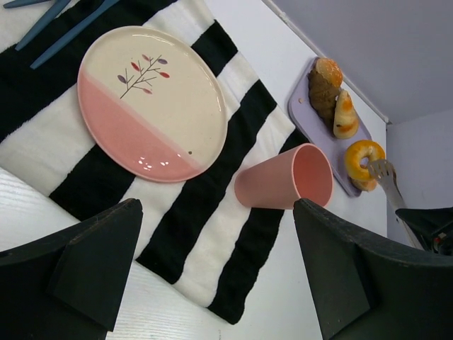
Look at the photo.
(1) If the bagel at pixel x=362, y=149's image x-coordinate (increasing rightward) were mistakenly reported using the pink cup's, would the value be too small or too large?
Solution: Too small.
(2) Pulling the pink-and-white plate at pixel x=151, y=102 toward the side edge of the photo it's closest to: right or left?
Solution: Left.
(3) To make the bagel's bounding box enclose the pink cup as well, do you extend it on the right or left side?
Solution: Left.
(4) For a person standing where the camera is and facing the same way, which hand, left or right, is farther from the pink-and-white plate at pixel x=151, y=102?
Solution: Right.
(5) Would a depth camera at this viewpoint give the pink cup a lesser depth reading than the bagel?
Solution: Yes.
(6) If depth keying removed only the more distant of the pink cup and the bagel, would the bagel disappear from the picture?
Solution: Yes.
